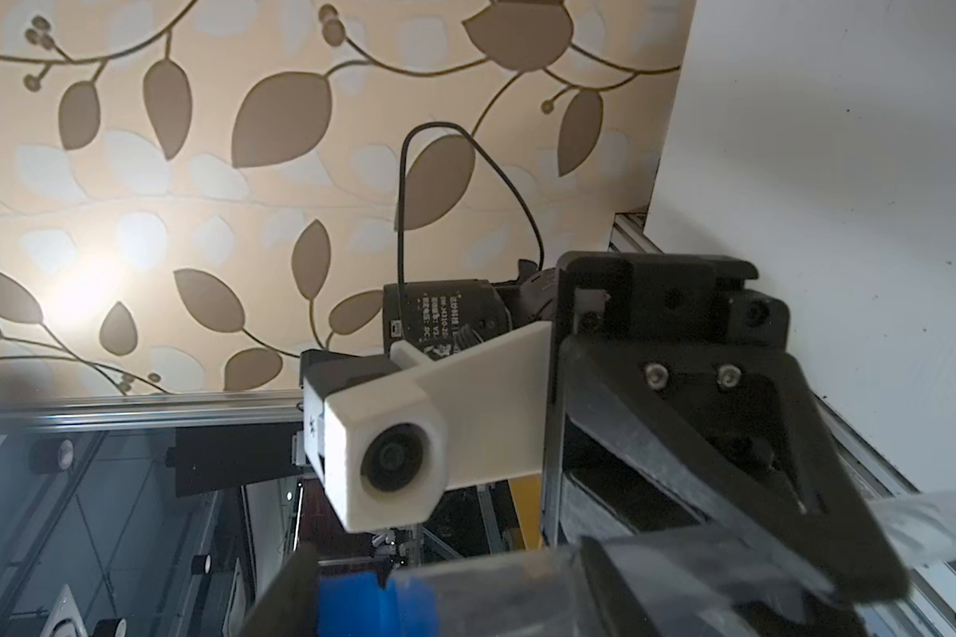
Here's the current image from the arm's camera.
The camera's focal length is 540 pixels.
the blue stopper seen at (368, 628) horizontal side vs hand: Left.
camera depth of the blue stopper seen at (368, 628): 0.09 meters.
